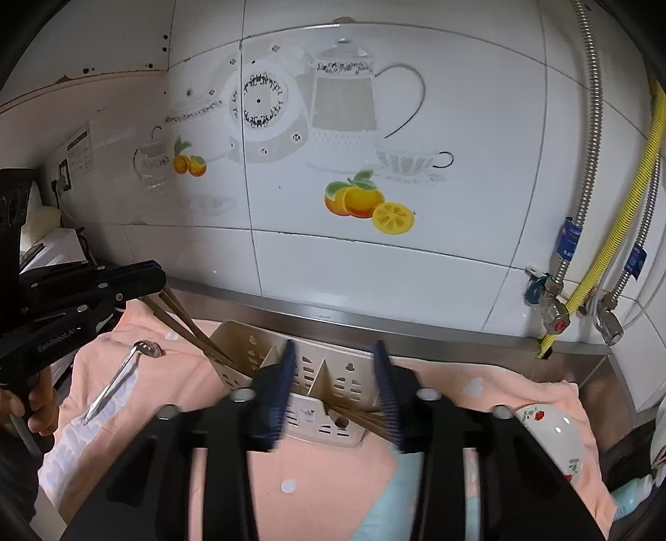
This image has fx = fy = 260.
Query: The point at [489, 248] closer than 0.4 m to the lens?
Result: Yes.
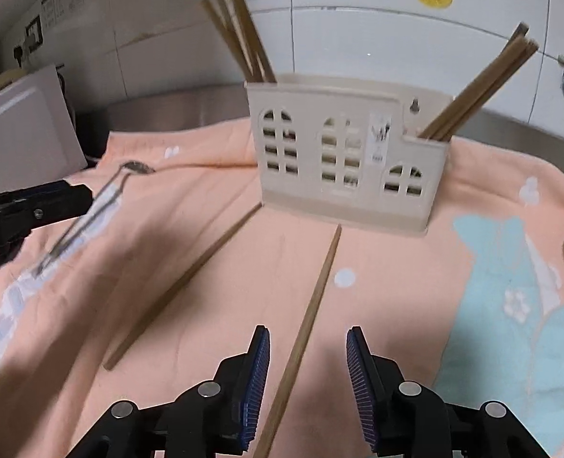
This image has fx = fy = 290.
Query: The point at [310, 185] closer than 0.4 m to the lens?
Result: Yes.
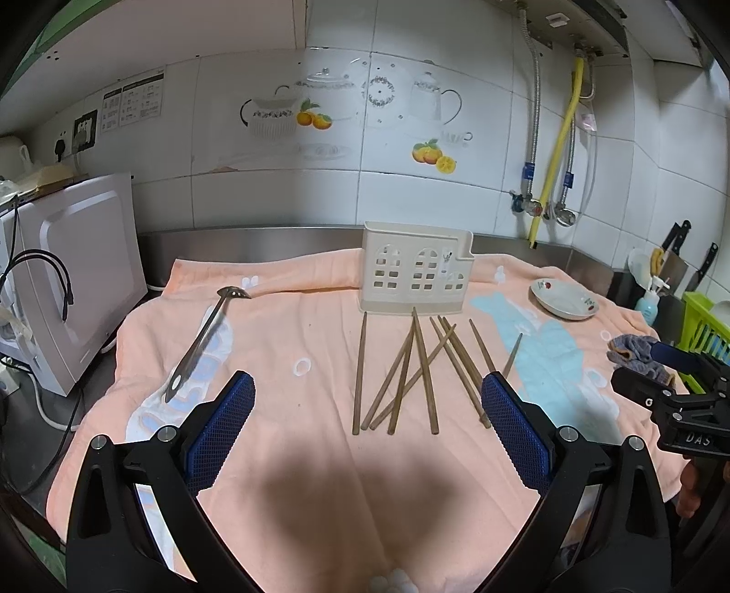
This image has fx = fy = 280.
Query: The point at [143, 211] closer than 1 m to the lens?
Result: Yes.
